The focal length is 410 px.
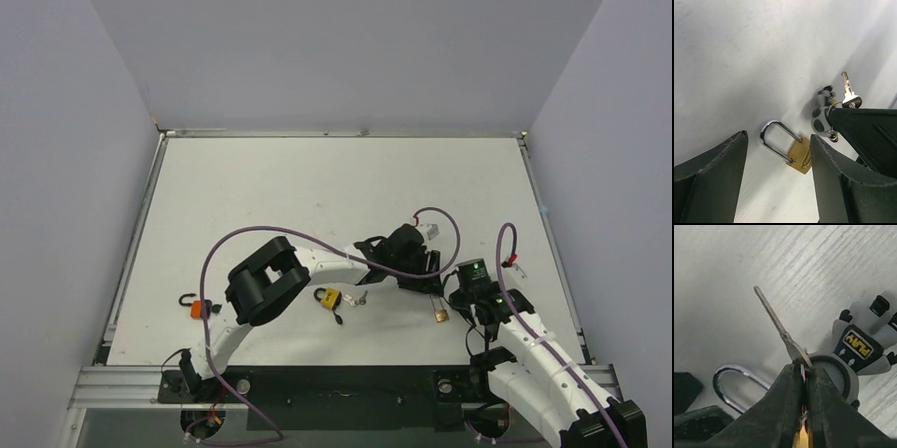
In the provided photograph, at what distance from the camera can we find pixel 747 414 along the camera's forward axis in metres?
0.097

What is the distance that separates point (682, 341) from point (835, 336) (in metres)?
0.079

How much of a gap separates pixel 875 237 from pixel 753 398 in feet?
0.317

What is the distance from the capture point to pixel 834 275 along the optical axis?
0.164 m

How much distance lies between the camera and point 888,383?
171 mm

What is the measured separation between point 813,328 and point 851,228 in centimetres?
4.6

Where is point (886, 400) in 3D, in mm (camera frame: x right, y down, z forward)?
(44, 28, 175)

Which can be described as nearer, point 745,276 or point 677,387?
point 745,276

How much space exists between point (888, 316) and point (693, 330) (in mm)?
94

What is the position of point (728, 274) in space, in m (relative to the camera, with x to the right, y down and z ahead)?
(-0.025, -0.028, 0.182)

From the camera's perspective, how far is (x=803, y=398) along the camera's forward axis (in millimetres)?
113

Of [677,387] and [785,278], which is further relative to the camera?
[677,387]

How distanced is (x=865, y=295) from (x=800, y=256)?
0.103 ft

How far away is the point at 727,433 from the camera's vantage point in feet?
0.278

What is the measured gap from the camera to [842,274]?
0.534ft

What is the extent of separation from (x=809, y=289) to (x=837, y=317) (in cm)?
1.7

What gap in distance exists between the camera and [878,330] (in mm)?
163

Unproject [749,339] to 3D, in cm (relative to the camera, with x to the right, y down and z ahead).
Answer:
(-1.7, 0.1, 19.0)

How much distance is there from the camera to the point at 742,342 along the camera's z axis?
0.192m

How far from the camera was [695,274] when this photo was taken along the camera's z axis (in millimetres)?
188
